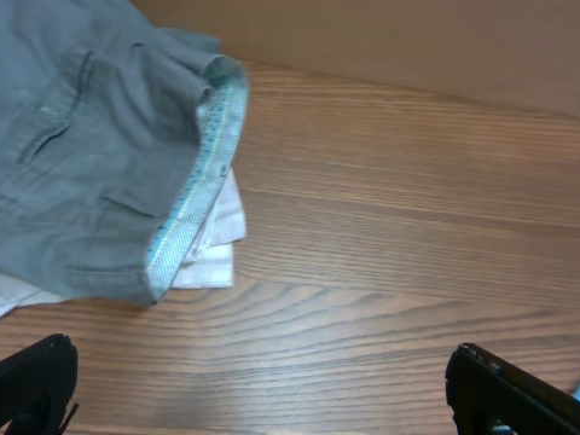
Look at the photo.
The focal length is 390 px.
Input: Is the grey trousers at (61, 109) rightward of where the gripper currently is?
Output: no
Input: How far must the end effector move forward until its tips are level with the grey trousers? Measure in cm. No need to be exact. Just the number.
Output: 25
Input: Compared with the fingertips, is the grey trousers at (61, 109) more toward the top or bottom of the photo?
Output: top
